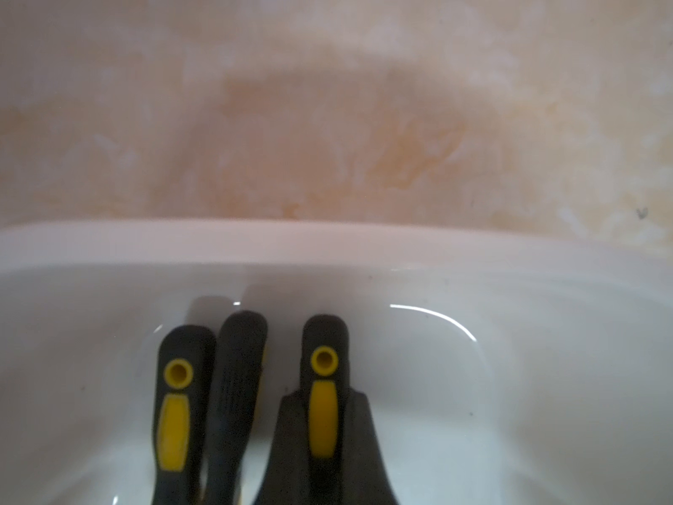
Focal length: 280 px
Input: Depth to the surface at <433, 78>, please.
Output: Approximately 11.0 centimetres
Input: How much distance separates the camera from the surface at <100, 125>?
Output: Approximately 9.9 centimetres
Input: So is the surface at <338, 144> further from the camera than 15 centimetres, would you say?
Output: No
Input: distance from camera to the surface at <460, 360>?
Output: Approximately 10.7 centimetres
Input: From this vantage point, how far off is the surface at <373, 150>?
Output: Approximately 10.7 centimetres
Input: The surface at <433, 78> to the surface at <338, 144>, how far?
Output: Approximately 4.4 centimetres
